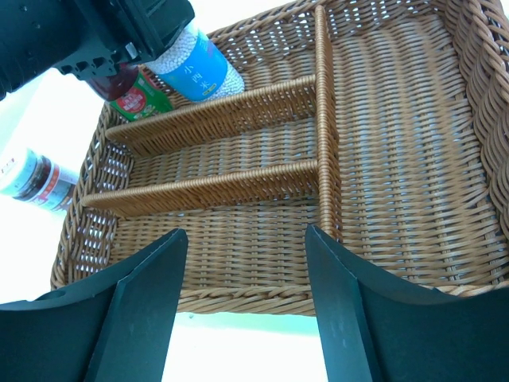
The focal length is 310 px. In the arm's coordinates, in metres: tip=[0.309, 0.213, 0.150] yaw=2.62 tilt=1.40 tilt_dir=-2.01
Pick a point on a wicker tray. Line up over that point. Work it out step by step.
Wicker tray: pixel (421, 79)
Spot straight below the gripper: (316, 285)
Offset right in the image ≈ 0.115 m
Offset up in the image ≈ 0.167 m
Image right, in the arm's axes = (cos(yaw), sin(yaw)) = (cos(2.62), sin(2.62)) = (-0.867, 0.498)
Image up, in the arm's axes = (-sin(yaw), cos(yaw)) = (-0.498, -0.867)
Move = offset right × image right + offset up × image up = 0.115 × (-0.867, 0.498) + 0.167 × (-0.498, -0.867) = (-0.183, -0.088) m
Goal = tip + move = (0.309, 0.213) + (-0.183, -0.088) = (0.126, 0.125) m
Distance to move = √((-0.183)² + (-0.088)²) = 0.203 m
Lined up already (within 0.02 m)? 0.203 ≥ 0.02, so no
